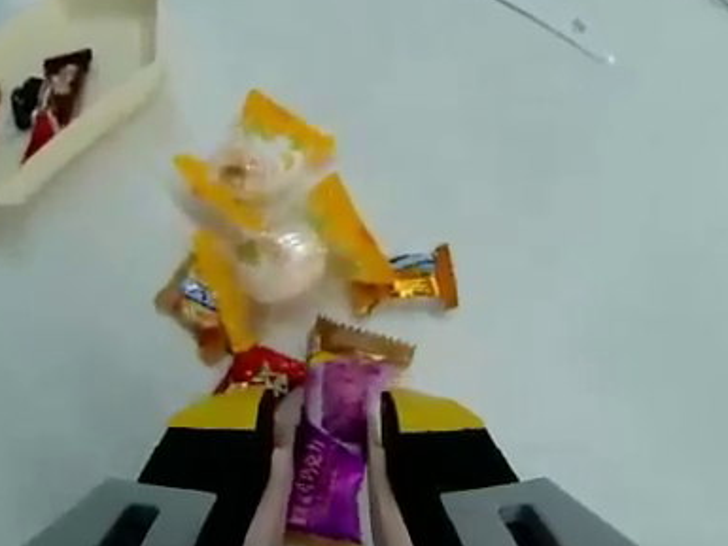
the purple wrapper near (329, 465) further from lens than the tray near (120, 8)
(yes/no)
No.
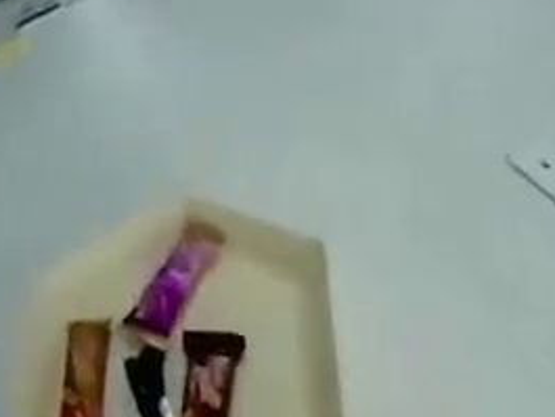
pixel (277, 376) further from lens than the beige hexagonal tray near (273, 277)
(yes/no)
No.
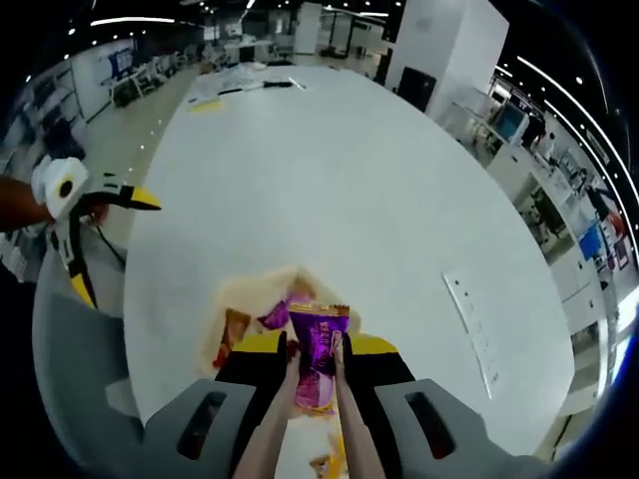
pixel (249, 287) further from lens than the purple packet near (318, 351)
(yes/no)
Yes.
